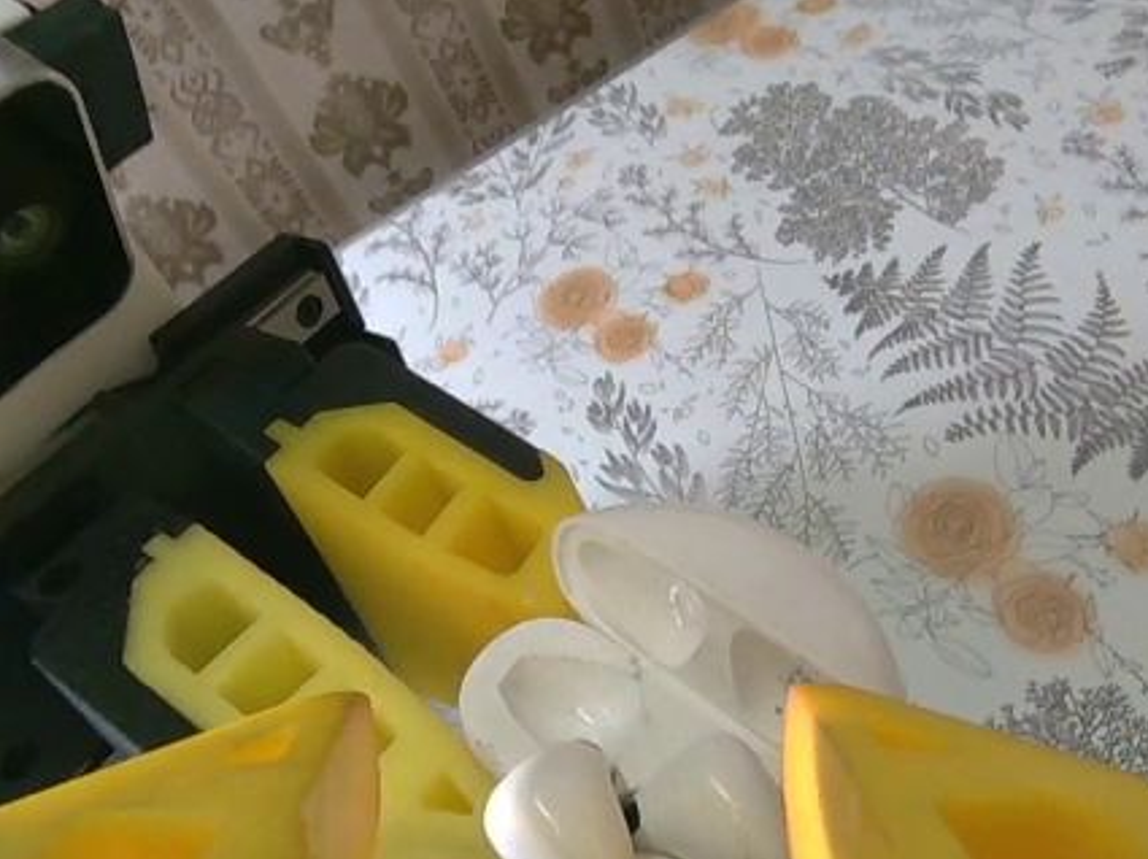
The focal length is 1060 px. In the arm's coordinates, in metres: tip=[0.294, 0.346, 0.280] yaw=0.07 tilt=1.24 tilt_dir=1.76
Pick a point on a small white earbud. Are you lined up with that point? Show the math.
Small white earbud: pixel (555, 814)
Where the gripper would land, going straight down: (643, 820)
Error right in the picture ≈ -0.007 m
Error up in the picture ≈ -0.001 m
Picture right, in the arm's axes = (cos(yaw), sin(yaw)) = (cos(0.07), sin(0.07)) = (0.998, 0.070)
Picture up, in the arm's axes = (-sin(yaw), cos(yaw)) = (-0.070, 0.998)
Move = error right × picture right + error up × picture up = -0.007 × (0.998, 0.070) + (-0.001) × (-0.070, 0.998) = (-0.007, -0.001) m
Goal = tip + move = (0.294, 0.346) + (-0.007, -0.001) = (0.287, 0.345) m
Length of the move = √((-0.007)² + (-0.001)²) = 0.007 m
Lined up (within 0.02 m)? 0.007 < 0.02, so yes
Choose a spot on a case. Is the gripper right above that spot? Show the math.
Case: pixel (706, 611)
Where the gripper would land, going straight down: (643, 820)
Error right in the picture ≈ 0.009 m
Error up in the picture ≈ 0.022 m
Picture right, in the arm's axes = (cos(yaw), sin(yaw)) = (cos(0.07), sin(0.07)) = (0.998, 0.070)
Picture up, in the arm's axes = (-sin(yaw), cos(yaw)) = (-0.070, 0.998)
Move = error right × picture right + error up × picture up = 0.009 × (0.998, 0.070) + 0.022 × (-0.070, 0.998) = (0.007, 0.023) m
Goal = tip + move = (0.294, 0.346) + (0.007, 0.023) = (0.301, 0.369) m
Length of the move = √(0.007² + 0.023²) = 0.024 m
Lined up (within 0.02 m)? 0.024 ≥ 0.02, so no
